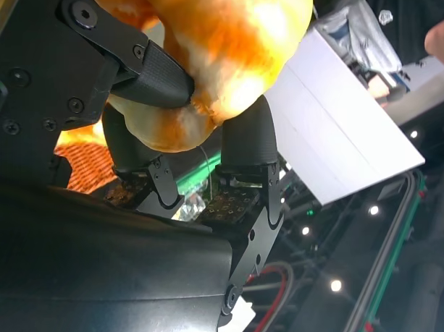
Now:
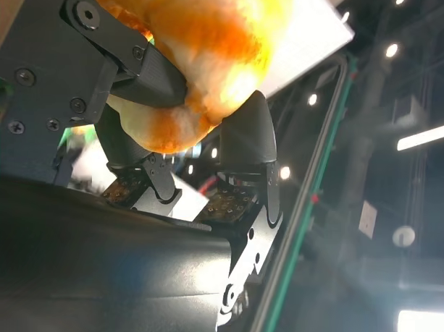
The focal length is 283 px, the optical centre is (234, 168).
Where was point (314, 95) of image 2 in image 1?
[376, 206]
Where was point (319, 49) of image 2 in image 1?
[386, 167]
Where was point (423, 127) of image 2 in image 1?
out of view
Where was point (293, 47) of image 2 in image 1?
[359, 161]
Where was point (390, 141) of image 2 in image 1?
out of view
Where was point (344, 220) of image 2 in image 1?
out of view
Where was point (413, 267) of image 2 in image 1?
out of view
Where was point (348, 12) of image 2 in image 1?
[417, 131]
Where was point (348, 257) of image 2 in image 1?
out of view
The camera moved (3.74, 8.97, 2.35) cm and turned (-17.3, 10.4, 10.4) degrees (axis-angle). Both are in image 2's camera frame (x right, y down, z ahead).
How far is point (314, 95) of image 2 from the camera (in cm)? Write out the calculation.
Match in image 1: (376, 206)
Lens distortion: small
With the camera's turn undone = (376, 206) rotated by (17.3, -10.4, -10.4) degrees = (315, 100)
Disparity in y = 100 - 95 = 5 px, too small to triangulate
Estimated depth: about 482.6 cm
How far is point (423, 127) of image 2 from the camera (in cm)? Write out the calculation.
Match in image 1: out of view, so can't triangulate
Estimated depth: about 291.5 cm
